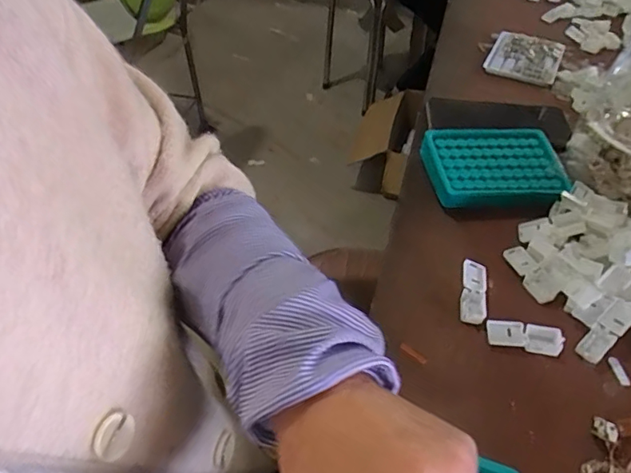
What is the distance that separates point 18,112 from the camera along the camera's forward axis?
0.22 metres

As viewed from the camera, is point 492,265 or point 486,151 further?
point 486,151

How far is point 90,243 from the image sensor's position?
0.793 feet

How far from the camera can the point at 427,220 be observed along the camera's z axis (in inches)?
19.83

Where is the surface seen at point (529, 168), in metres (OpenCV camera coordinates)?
(0.221, -0.070, 0.525)

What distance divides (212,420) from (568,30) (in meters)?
0.83

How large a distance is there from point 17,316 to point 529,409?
32.6cm

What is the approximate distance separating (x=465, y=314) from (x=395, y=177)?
3.835ft

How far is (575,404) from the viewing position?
0.37 meters

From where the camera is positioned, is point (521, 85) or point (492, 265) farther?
point (521, 85)

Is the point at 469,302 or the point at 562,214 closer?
the point at 469,302

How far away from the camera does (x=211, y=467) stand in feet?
1.06

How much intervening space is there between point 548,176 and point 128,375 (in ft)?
1.47

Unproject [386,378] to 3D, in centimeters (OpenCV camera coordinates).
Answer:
(3.7, 7.4, 26.6)

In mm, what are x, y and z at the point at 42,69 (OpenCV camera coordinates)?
(-123, -75, 229)

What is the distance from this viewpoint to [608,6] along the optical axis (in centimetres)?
88.5

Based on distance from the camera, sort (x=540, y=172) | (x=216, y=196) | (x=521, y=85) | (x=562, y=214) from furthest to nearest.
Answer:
(x=521, y=85) → (x=540, y=172) → (x=562, y=214) → (x=216, y=196)

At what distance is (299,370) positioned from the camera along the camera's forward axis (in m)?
0.24

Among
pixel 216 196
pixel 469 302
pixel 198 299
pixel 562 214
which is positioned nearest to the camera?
pixel 198 299

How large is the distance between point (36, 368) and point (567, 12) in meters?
0.95

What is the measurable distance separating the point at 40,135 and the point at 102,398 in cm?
12.4

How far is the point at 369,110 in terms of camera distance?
2.00 m

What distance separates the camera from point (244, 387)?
251mm
